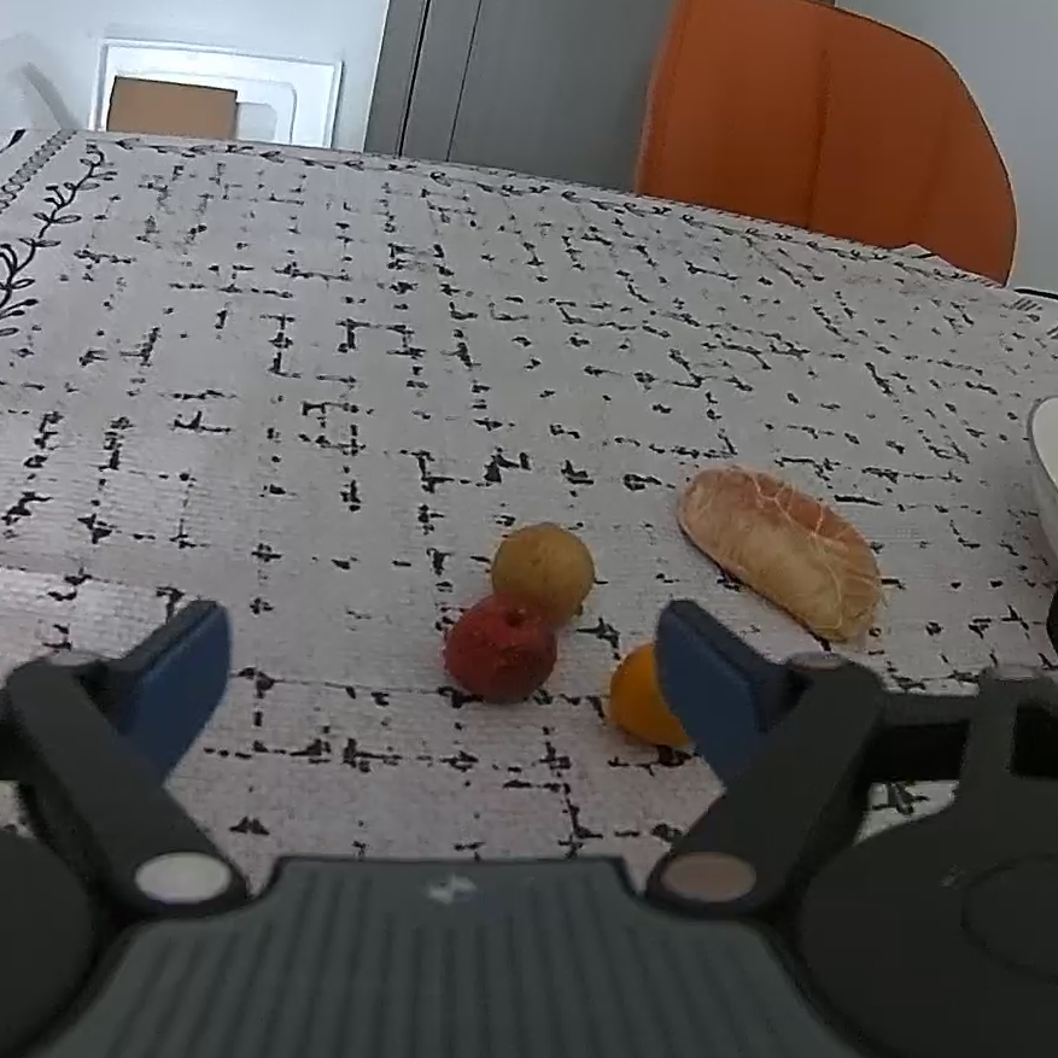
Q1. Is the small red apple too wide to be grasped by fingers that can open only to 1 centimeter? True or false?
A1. True

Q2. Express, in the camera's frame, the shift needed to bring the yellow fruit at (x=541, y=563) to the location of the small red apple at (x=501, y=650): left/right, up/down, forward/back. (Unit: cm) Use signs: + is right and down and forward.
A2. [-1.1, 1.6, -2.0]

